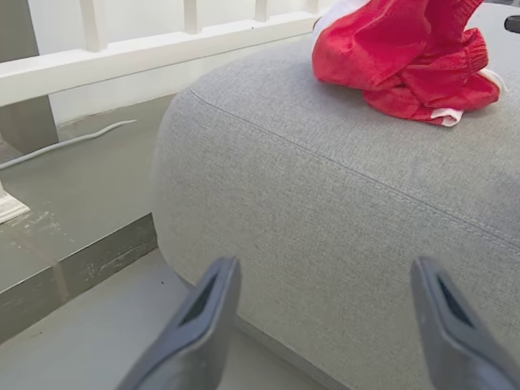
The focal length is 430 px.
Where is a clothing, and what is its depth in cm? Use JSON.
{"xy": [395, 51], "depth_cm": 35.1}
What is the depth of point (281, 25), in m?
0.92
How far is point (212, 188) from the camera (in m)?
0.41
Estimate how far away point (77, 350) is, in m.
0.53
